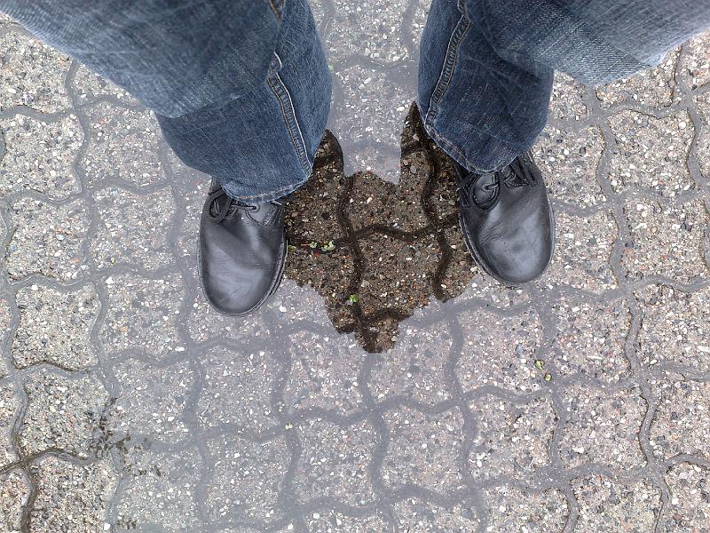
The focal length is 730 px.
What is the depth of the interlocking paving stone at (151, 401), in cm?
93.3
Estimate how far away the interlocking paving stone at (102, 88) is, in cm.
97.0
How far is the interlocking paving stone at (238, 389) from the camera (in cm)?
93.0
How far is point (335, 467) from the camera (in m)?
0.921
